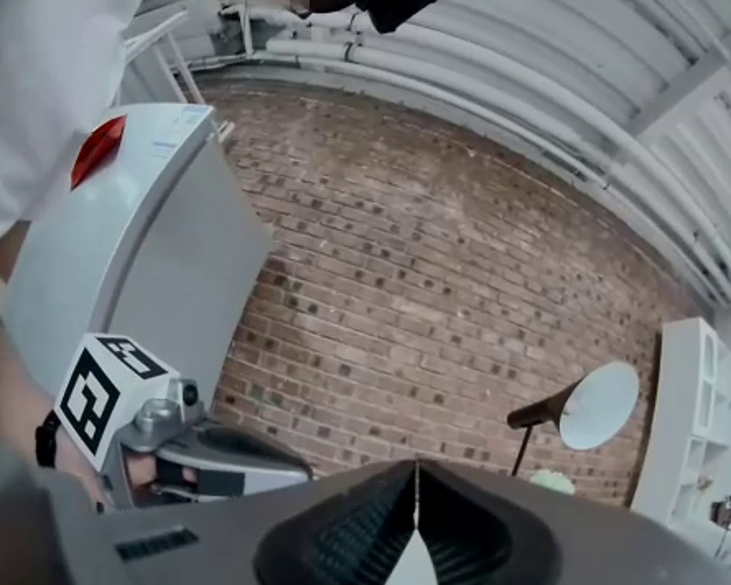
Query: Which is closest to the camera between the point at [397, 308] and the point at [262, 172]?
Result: point at [397, 308]
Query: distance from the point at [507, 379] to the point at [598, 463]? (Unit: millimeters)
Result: 755
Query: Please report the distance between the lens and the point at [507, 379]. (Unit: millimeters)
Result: 845
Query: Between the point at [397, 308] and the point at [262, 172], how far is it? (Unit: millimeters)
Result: 882
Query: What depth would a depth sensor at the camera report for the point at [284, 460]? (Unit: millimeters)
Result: 159
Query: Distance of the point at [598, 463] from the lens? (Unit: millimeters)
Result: 699
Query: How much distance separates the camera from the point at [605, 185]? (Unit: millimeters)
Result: 994
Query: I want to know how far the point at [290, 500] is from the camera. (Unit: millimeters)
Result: 59
